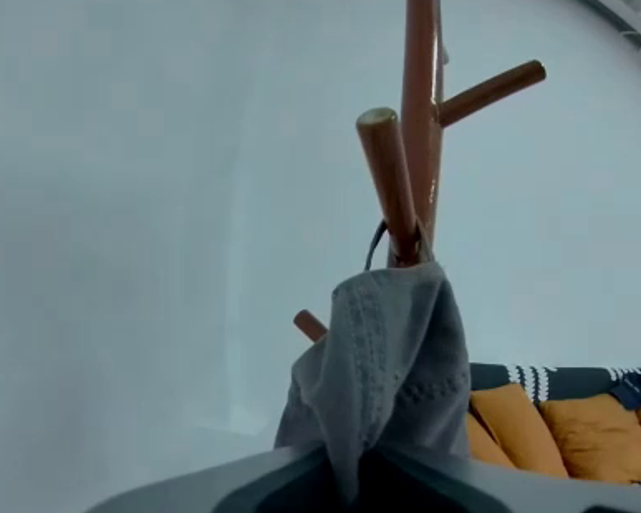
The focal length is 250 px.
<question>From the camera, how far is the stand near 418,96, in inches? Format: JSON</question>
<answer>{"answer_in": 6.6}</answer>
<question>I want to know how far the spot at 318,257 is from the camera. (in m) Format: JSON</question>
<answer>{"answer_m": 0.662}</answer>
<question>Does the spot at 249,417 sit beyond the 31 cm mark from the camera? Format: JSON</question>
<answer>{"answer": true}</answer>
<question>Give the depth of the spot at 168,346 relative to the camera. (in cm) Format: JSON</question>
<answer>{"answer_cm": 50.7}</answer>
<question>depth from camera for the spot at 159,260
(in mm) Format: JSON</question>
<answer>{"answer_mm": 498}</answer>
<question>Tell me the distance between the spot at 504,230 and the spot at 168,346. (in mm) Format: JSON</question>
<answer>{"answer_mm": 950}</answer>
